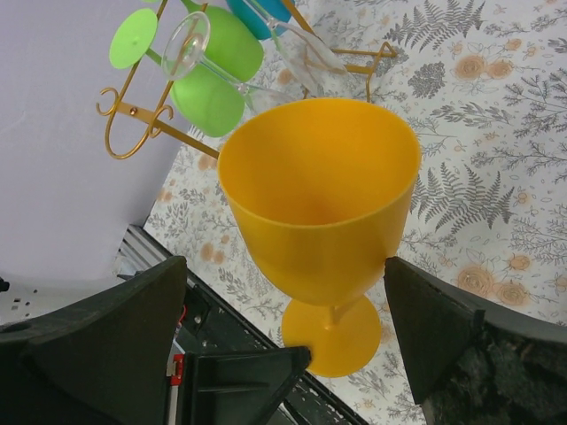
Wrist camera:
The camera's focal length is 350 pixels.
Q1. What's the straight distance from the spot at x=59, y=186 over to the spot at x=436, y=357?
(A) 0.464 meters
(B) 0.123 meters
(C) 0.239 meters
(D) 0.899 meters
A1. D

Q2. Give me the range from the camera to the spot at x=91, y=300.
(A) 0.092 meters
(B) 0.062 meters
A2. A

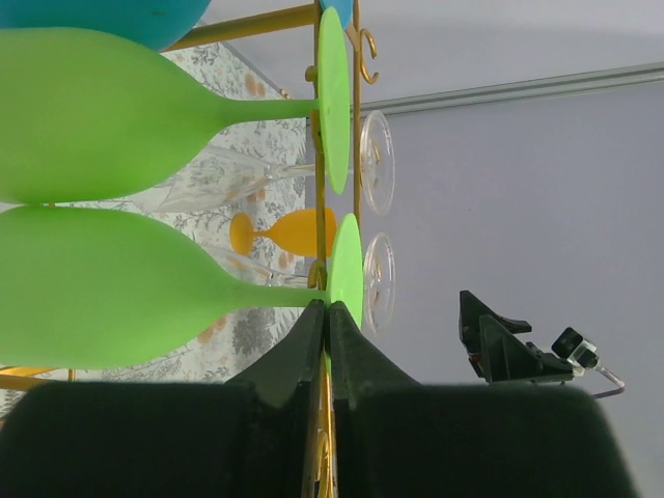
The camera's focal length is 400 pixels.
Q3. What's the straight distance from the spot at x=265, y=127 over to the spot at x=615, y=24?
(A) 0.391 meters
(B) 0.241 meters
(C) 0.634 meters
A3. C

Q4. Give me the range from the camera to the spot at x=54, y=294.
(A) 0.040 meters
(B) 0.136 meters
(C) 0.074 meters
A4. B

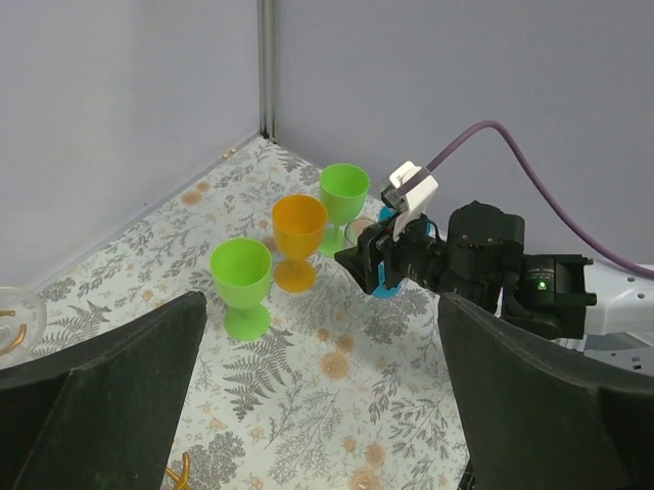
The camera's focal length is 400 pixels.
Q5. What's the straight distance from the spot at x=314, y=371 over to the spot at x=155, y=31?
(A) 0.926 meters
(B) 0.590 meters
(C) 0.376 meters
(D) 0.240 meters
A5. B

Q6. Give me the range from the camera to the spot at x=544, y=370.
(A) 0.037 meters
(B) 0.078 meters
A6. B

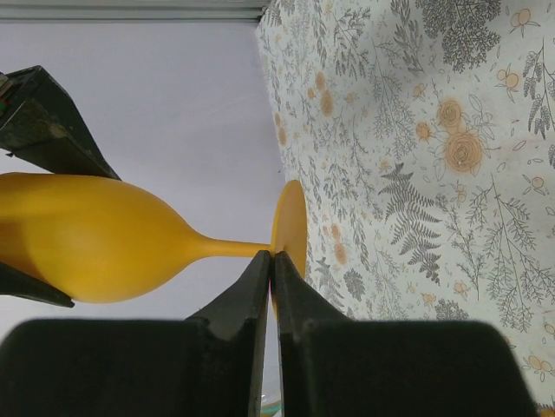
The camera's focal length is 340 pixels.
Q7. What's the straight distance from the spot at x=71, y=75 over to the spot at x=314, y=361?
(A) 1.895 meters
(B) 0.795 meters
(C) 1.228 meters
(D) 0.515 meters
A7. B

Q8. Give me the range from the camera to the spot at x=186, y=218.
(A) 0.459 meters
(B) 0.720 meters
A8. B

